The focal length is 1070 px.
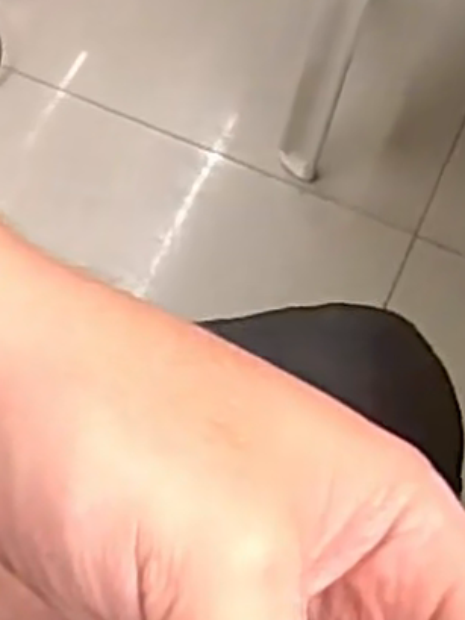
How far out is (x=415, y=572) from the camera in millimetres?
211

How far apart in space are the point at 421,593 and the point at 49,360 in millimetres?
83

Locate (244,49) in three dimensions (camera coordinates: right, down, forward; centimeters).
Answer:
(1.4, -30.1, 121.1)

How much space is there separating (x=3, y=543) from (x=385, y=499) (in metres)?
0.07

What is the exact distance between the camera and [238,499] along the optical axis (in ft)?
0.60

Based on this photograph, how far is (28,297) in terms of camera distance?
0.21m

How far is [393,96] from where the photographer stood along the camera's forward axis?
123.0cm

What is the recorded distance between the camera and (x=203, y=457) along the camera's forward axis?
18.8cm

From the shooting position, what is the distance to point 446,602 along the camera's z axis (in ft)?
0.68

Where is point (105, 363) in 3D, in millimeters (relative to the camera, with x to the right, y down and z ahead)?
(-23, 9, 200)

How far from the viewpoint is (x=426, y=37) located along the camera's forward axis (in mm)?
1242

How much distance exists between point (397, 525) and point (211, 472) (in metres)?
0.05

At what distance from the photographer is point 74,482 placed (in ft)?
0.61

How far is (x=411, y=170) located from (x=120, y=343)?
1039 mm

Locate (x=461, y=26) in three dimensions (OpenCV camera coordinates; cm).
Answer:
(27.4, -33.8, 124.0)

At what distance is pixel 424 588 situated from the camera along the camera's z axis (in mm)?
210
